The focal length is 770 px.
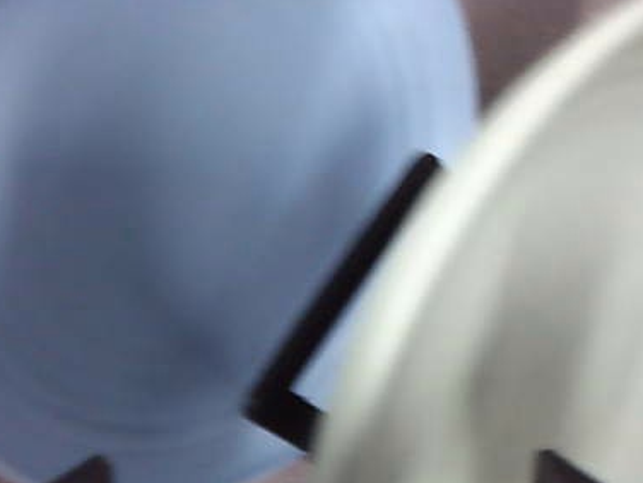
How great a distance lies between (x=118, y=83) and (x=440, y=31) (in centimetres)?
11.1

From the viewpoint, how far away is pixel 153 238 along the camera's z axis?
0.249 m

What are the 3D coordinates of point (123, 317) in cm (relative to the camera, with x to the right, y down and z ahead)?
(-6.3, 2.4, 24.6)

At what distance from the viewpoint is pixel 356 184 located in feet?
0.926

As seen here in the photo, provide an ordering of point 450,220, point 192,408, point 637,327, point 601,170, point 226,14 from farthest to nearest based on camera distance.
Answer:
point 192,408 > point 226,14 > point 637,327 > point 601,170 > point 450,220

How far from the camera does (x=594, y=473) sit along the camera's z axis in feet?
0.626

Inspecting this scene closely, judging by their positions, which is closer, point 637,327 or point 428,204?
point 428,204

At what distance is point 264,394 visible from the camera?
0.245 meters

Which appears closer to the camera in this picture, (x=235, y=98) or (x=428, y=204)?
(x=428, y=204)

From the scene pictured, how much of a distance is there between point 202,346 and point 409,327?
0.549ft

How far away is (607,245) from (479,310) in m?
0.045

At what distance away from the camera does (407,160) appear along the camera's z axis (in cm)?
28.3

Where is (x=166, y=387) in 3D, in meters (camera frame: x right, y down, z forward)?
(-0.052, 0.049, 0.259)

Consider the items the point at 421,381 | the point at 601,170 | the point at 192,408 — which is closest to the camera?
the point at 421,381

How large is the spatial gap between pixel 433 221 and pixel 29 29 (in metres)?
0.138

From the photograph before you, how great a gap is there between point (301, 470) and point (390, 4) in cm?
17.9

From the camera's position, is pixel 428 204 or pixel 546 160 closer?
pixel 428 204

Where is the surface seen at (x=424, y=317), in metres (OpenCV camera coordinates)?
(0.016, 0.012, 0.120)

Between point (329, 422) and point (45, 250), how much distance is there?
0.138 meters

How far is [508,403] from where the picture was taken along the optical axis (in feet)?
0.522

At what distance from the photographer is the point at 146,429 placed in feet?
0.827

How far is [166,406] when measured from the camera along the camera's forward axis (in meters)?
0.258

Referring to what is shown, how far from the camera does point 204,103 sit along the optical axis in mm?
247
